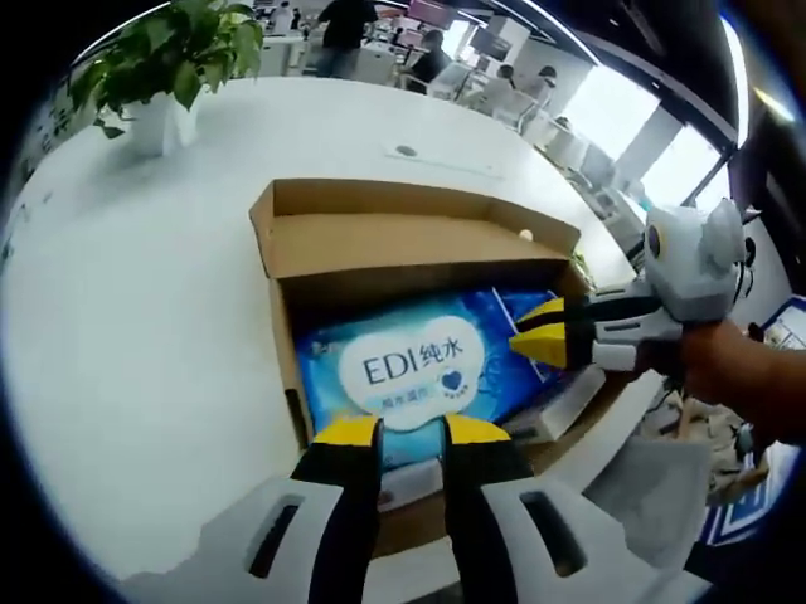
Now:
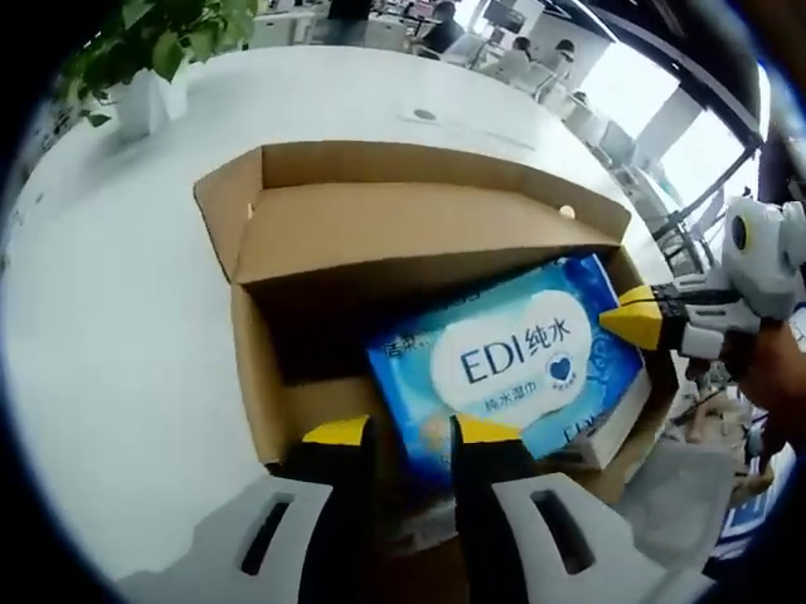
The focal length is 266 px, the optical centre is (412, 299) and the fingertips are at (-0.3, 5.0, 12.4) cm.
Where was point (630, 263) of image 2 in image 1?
[578, 274]
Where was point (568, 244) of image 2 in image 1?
[524, 259]
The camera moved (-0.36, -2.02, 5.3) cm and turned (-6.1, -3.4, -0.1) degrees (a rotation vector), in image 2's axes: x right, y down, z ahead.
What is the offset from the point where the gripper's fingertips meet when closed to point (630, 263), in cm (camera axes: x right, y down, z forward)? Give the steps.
In image 1: (578, 274)
Lens distortion: too large to triangulate
Estimated depth ≈ 18.7 cm
Right of the camera ≈ 20.5 cm
Down from the camera ≈ -3.4 cm
Offset = (right, down, depth) - fingertips = (20.5, -3.4, 18.7) - (-0.3, 5.0, 12.4) = (20.8, -8.4, 6.3) cm
Between the fingers? no
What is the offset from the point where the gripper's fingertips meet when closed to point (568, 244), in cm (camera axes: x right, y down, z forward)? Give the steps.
In image 1: (524, 259)
Lens distortion: too large to triangulate
Estimated depth ≈ 15.3 cm
Right of the camera ≈ 10.4 cm
Down from the camera ≈ -3.7 cm
Offset = (right, down, depth) - fingertips = (10.4, -3.7, 15.3) - (-0.3, 5.0, 12.4) = (10.7, -8.7, 2.9) cm
Between the fingers? no
